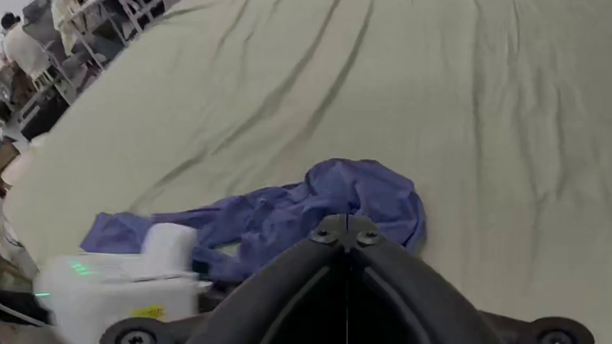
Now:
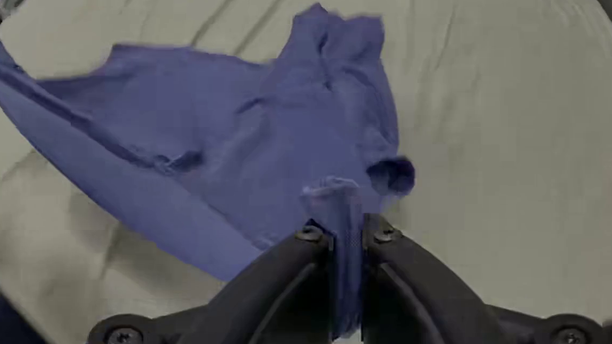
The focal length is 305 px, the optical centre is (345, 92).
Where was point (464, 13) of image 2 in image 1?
[524, 6]
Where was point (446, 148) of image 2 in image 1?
[548, 110]
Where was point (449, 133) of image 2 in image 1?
[546, 98]
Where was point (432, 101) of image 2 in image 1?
[524, 77]
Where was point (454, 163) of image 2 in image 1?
[558, 119]
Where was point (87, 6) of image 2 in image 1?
[171, 68]
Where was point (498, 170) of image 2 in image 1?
[595, 118]
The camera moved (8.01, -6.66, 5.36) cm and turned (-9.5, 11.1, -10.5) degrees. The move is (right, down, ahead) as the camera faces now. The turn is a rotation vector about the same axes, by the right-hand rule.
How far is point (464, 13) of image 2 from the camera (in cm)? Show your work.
In image 1: (524, 6)
Lens distortion: too large to triangulate
Depth by eye ≈ 56.2 cm
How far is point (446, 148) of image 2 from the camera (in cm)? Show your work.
In image 1: (548, 110)
Lens distortion: too large to triangulate
Depth by eye ≈ 37.0 cm
